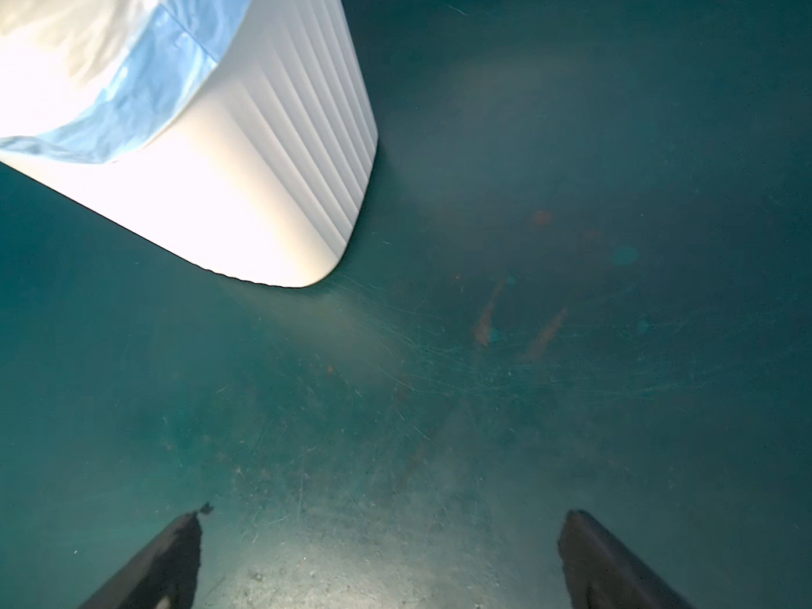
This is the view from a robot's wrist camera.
What's the move from fingertips to the bin near (237, 189), per gripper axis?
[1] 7.7 cm left / 4.5 cm up / 17.3 cm forward
[2] 7.7 cm right / 4.5 cm up / 17.3 cm forward
[3] 7.7 cm right / 4.5 cm down / 17.3 cm forward
[4] 7.7 cm left / 4.5 cm down / 17.3 cm forward
-> [1]
